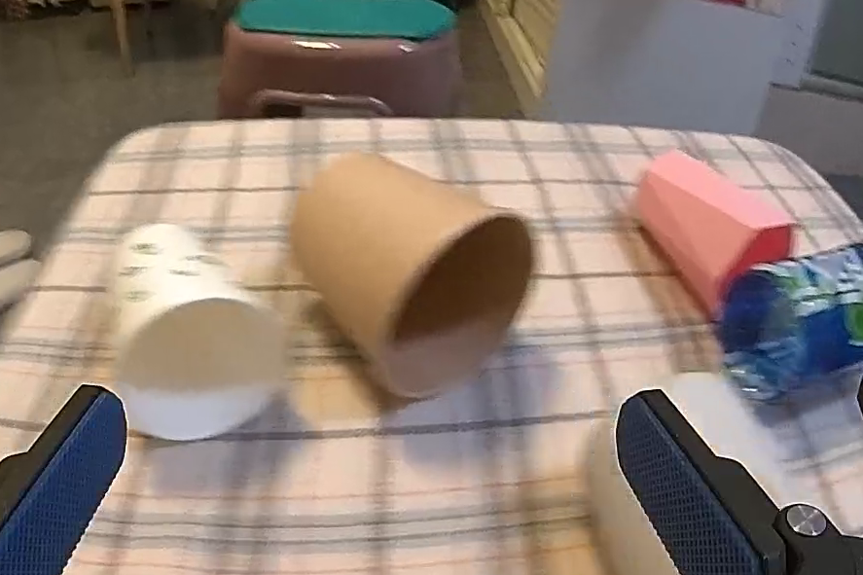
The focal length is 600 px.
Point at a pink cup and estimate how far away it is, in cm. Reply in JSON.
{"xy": [709, 229], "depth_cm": 28.0}
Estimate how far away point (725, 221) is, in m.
0.272
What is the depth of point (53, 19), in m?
2.361
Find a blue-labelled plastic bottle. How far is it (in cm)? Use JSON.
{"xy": [816, 326], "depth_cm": 20.5}
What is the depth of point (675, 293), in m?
0.308
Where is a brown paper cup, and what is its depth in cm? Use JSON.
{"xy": [413, 277], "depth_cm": 21.1}
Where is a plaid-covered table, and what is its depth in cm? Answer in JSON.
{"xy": [296, 530], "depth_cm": 20.4}
